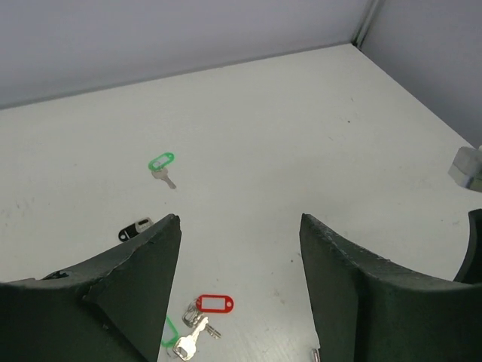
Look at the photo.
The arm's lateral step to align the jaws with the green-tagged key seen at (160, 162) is 14.3 centimeters to the left.
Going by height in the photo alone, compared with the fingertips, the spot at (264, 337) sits lower.
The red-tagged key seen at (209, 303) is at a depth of 38.1 centimeters.
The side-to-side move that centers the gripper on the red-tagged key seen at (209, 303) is 4.2 centimeters to the left.
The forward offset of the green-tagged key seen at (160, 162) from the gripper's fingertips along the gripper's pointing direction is 26.8 centimeters.
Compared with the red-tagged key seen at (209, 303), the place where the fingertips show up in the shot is higher.
